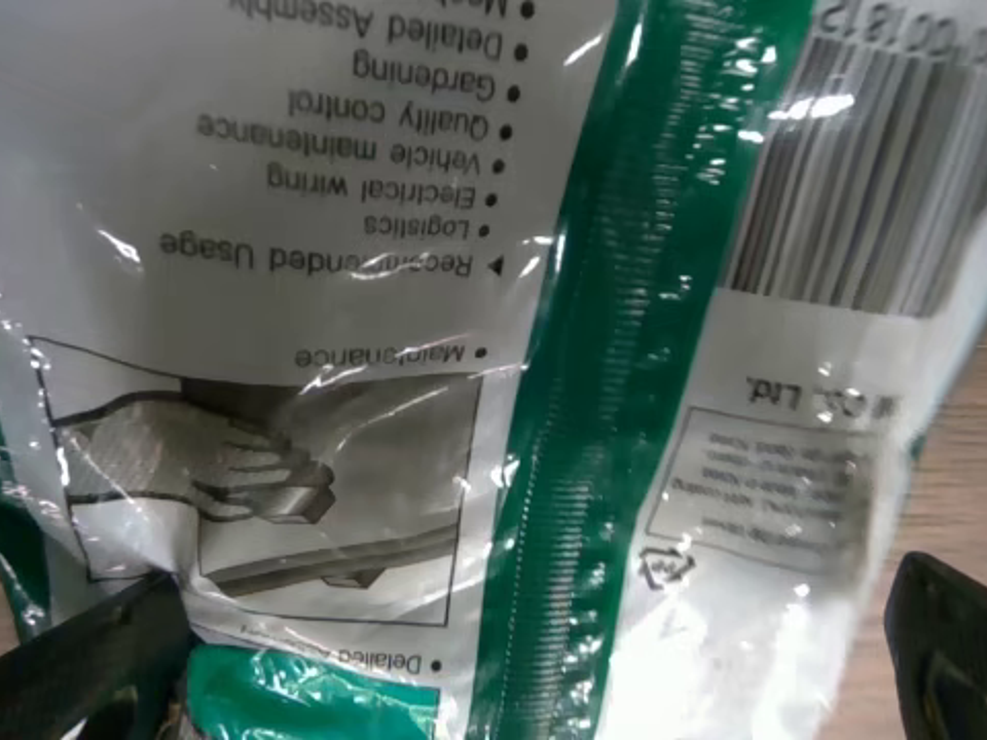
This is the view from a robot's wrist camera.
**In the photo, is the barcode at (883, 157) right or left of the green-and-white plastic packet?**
Right.

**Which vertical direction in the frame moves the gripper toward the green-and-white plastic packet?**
Up.

